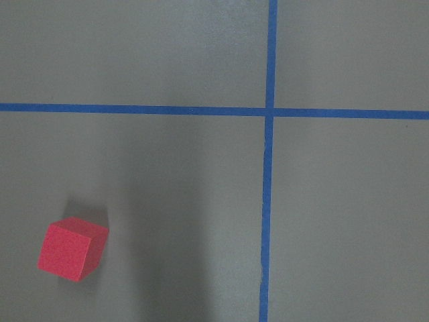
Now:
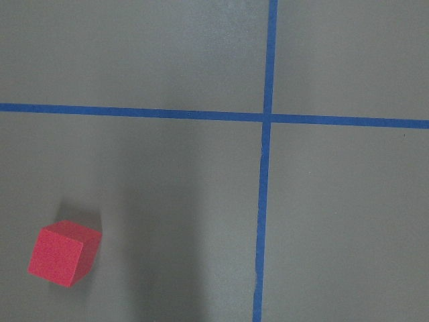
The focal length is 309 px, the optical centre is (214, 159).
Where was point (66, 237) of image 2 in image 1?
[73, 232]
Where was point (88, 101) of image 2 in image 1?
[93, 99]
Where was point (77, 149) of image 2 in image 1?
[83, 147]
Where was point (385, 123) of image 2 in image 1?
[387, 115]
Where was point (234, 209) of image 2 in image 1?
[239, 203]
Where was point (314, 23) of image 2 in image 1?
[314, 17]
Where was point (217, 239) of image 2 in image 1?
[222, 233]
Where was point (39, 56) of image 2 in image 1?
[44, 56]
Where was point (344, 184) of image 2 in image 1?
[348, 176]
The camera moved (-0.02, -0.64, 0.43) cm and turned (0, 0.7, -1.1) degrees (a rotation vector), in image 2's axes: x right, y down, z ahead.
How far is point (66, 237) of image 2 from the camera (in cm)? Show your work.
Match in image 1: (73, 232)
Lens distortion: small
Corrected for the turn = (73, 232) rotated by (0, -0.7, 1.1) degrees = (67, 230)
Parallax in y = 230 - 237 = -7 px, too small to triangulate
Estimated depth ≈ 32.3 cm
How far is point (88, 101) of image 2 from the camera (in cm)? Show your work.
Match in image 1: (93, 99)
Lens distortion: small
Corrected for the turn = (93, 99) rotated by (0, -0.7, 1.1) degrees = (90, 96)
Parallax in y = 96 - 101 = -5 px, too small to triangulate
Estimated depth ≈ 37.5 cm
